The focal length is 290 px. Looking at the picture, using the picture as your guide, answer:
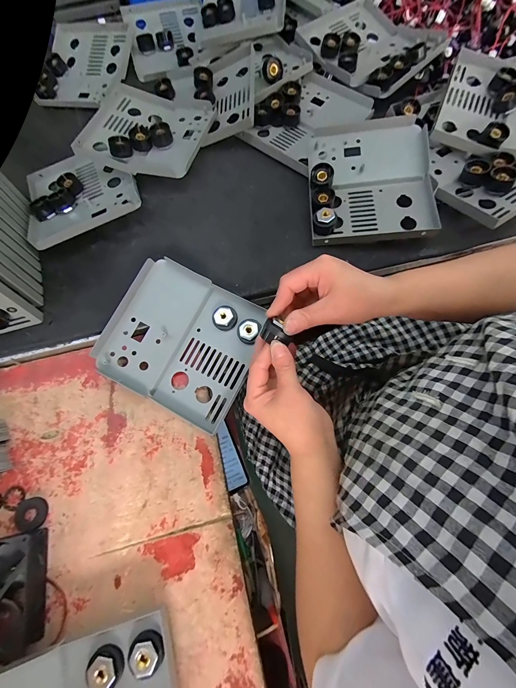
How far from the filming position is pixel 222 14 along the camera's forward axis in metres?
0.523

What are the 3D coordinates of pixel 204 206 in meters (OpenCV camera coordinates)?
(-0.078, -0.200, 0.415)

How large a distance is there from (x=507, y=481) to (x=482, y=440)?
0.093 ft

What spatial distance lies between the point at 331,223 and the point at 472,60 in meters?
0.344

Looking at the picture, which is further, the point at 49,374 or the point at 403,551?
the point at 49,374

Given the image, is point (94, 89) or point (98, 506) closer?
point (98, 506)

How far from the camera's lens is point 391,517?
17.7cm

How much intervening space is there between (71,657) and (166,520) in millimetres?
123

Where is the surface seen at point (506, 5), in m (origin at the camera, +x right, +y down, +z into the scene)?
(0.416, -0.567, 0.478)

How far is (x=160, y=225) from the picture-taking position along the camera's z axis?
0.404 meters

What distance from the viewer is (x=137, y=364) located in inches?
13.48

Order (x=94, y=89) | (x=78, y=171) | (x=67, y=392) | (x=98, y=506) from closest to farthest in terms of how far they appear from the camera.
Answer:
(x=98, y=506)
(x=67, y=392)
(x=78, y=171)
(x=94, y=89)

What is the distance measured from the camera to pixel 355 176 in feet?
1.313

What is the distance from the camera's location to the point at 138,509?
11.99 inches

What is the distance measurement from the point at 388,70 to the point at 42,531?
30.50 inches

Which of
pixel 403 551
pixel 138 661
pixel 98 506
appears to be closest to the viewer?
pixel 403 551

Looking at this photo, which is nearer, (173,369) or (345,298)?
(345,298)

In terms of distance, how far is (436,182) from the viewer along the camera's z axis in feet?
1.269

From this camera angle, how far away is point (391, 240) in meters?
0.375

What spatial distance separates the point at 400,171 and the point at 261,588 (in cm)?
79.5

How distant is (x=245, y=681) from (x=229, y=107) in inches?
27.99

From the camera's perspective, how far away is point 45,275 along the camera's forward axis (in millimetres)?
399

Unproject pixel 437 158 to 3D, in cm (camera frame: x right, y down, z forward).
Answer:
(25.9, -26.8, 41.3)
